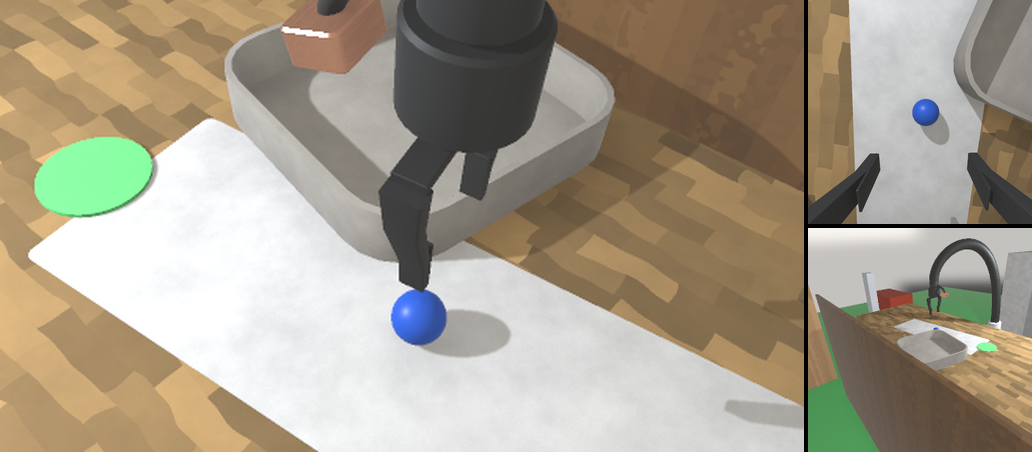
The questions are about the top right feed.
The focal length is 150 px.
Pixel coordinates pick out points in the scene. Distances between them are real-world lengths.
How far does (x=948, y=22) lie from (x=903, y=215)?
35.9 cm

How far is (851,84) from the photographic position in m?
0.241

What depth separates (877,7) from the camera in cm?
21.9

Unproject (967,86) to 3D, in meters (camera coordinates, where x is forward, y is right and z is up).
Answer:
(0.203, 0.067, 0.036)

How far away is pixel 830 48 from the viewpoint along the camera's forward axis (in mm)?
229

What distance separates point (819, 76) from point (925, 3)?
0.198 m

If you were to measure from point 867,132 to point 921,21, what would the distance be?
199mm

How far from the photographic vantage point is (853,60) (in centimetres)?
23.3

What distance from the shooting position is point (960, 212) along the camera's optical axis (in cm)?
30.0

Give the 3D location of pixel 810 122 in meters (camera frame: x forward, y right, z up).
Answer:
(0.252, -0.182, -0.017)

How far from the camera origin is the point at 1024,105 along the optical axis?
0.832 ft

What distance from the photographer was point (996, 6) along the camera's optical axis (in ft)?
0.721

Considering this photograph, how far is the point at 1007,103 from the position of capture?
0.252 m

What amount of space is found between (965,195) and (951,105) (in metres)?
0.185

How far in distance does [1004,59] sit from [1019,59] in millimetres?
25

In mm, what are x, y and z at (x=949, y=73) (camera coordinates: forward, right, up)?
(241, 48, 64)

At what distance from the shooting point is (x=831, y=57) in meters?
0.232
